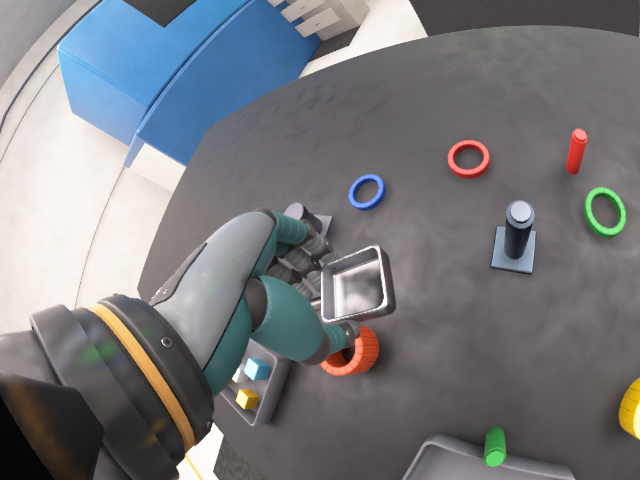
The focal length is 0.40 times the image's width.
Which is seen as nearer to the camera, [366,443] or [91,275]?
[366,443]

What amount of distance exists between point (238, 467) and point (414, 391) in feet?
6.19

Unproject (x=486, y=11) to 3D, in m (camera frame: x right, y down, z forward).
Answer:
(1.332, -1.828, 1.115)

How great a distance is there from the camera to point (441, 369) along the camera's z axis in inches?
9.07

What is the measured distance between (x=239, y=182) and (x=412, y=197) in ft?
1.67

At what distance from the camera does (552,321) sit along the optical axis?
0.567 feet

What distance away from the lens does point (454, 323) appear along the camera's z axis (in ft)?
0.80

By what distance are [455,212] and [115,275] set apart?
201.24 inches

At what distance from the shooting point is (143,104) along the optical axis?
171.7 centimetres

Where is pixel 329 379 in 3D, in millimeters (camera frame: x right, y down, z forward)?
(13, 187, 306)

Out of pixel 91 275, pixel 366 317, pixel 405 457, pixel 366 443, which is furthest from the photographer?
pixel 91 275

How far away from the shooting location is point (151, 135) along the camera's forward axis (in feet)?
5.86

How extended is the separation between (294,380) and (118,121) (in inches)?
137.10

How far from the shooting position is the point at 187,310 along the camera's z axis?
0.236 feet

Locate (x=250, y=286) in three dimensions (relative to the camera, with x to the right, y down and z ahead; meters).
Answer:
(-0.027, 0.018, 0.096)

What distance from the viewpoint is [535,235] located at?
20.9cm

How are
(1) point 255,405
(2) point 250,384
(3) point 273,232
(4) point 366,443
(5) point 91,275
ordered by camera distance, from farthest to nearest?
(5) point 91,275
(2) point 250,384
(1) point 255,405
(4) point 366,443
(3) point 273,232

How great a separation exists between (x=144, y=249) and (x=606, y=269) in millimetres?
5218

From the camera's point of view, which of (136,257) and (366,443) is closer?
(366,443)

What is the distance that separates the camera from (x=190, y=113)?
2.02 meters

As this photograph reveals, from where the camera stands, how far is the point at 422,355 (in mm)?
250

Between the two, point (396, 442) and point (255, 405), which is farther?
point (255, 405)

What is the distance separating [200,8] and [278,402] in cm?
339.9
